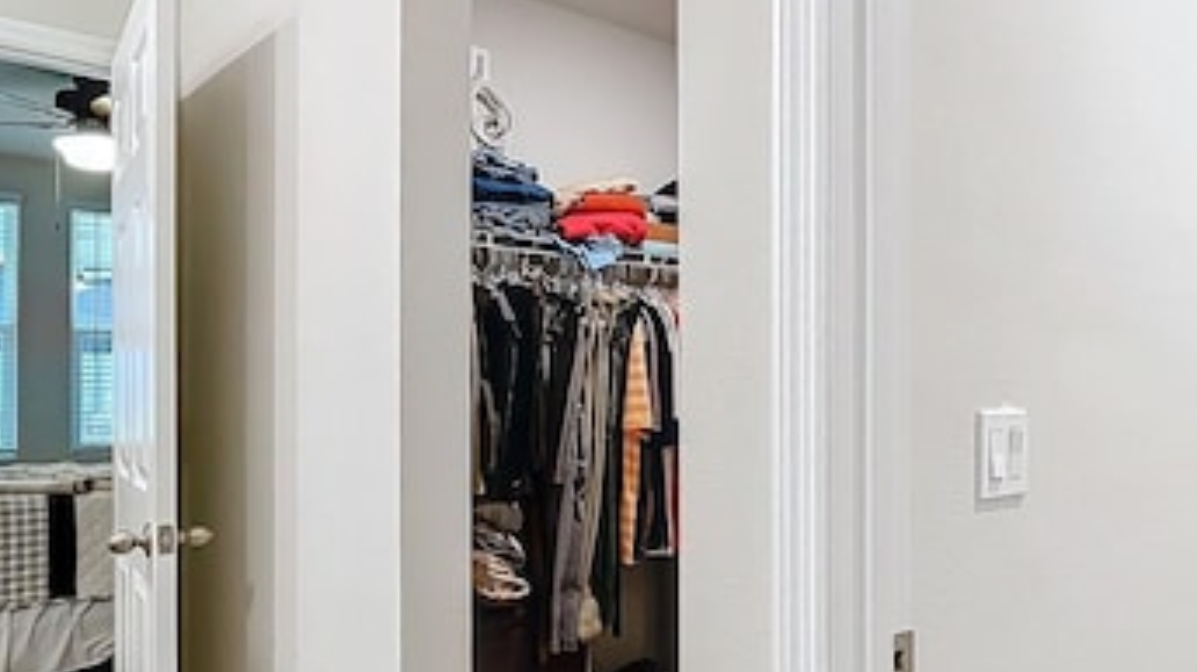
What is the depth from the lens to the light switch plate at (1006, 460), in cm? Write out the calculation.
Opposite edges: (1003, 405), (1003, 503)
Actual size across the view ≈ 11.9 cm
Size in pixels = 503 - 405 = 98 px
Focal length ≈ 970 px
Depth = focal length × actual size / size in pixels = 970 × 11.9 / 98 = 117.8 cm
